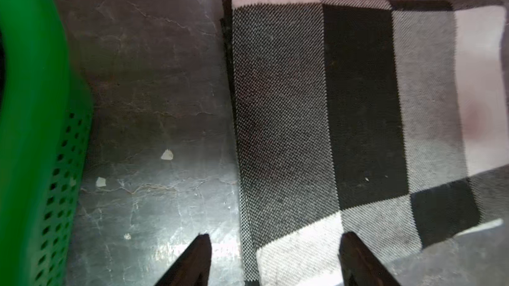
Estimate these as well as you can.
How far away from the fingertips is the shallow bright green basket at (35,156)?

Measured from the fingertips, the shallow bright green basket at (35,156) is 9.4 cm away.

